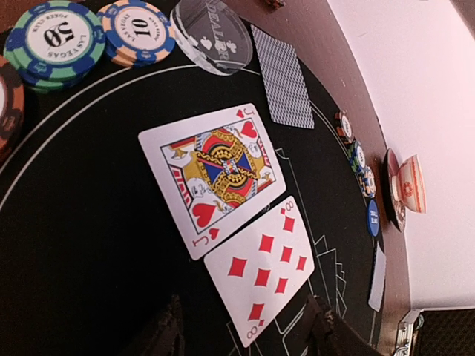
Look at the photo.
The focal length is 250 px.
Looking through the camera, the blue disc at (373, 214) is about 29.8 cm away.
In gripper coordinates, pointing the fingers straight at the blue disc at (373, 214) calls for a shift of 17.2 cm right and 8.0 cm down.
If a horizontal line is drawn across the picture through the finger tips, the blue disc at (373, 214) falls above it.
